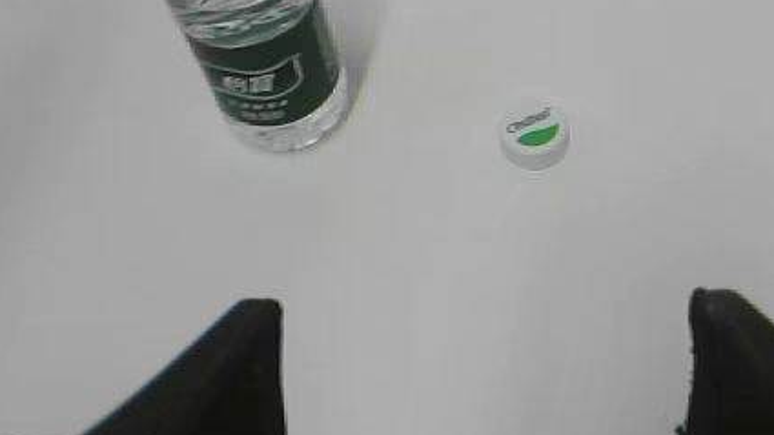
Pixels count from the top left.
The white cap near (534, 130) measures 0.031 m across.
